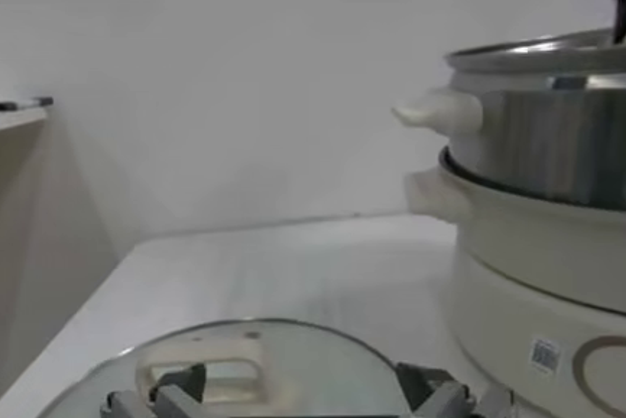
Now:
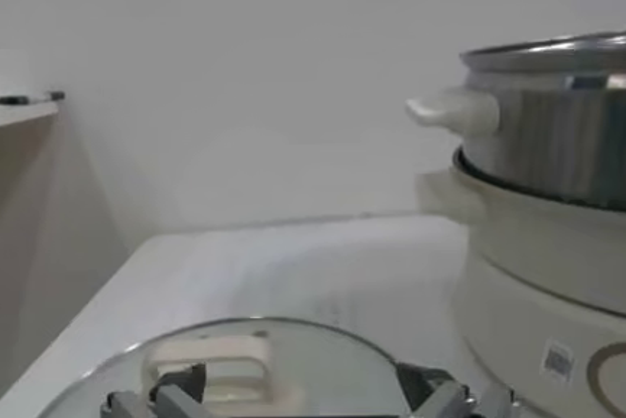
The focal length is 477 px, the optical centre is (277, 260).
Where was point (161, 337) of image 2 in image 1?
[155, 340]
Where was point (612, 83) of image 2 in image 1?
[591, 83]
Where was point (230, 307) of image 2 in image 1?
[223, 309]
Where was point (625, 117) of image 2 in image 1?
[604, 117]
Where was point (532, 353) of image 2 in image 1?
[519, 348]
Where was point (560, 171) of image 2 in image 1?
[542, 170]
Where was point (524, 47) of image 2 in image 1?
[505, 47]
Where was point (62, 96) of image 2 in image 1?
[51, 101]
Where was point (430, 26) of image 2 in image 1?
[415, 27]
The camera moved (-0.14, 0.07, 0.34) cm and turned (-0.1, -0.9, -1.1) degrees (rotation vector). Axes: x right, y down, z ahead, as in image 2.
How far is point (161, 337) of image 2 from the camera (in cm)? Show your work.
In image 1: (155, 340)
Lens distortion: small
Corrected for the turn = (155, 340) rotated by (0.1, 0.9, 1.1) degrees = (161, 337)
Disparity in x = 161 − 161 = 0 px, too small to triangulate
Depth by eye ≈ 45.2 cm
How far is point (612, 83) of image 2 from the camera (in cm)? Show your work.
In image 1: (591, 83)
Lens distortion: small
Corrected for the turn = (591, 83) rotated by (0.1, 0.9, 1.1) degrees = (605, 86)
Disparity in x = 605 − 612 = -7 px, too small to triangulate
Depth by eye ≈ 21.0 cm
